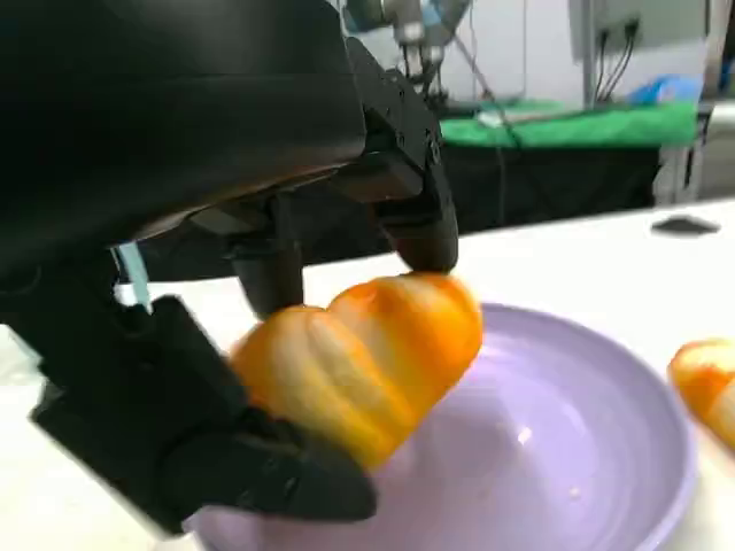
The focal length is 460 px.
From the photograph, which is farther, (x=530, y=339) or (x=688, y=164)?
(x=688, y=164)

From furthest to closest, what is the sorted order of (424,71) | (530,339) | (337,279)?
1. (424,71)
2. (337,279)
3. (530,339)

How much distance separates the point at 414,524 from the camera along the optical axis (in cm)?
16.3

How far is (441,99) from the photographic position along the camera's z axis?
1204 millimetres

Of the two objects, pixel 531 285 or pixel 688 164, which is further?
pixel 688 164

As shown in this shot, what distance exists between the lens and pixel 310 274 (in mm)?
459

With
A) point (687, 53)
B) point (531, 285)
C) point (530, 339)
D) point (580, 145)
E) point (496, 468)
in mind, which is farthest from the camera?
point (687, 53)

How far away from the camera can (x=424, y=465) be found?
0.19 m

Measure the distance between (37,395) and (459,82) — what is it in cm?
181.6

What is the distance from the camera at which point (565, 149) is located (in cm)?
76.0

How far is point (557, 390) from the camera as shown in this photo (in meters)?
0.22

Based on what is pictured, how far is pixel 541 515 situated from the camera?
0.16 metres

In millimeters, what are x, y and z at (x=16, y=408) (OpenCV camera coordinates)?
(-224, 82, 280)

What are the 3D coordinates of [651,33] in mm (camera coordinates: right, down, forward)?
(696, -612, 1118)

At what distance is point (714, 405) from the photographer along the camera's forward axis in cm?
17.6

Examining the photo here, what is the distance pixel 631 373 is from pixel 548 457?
52 millimetres

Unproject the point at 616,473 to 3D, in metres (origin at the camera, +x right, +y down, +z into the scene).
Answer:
(0.089, 0.073, 0.165)

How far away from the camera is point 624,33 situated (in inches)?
47.12

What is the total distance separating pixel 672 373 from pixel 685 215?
0.37 meters

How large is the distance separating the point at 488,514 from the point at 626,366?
9.2 cm

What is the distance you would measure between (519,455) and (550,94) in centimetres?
202.1

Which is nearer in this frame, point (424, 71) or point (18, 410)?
point (18, 410)

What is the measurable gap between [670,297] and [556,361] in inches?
5.64
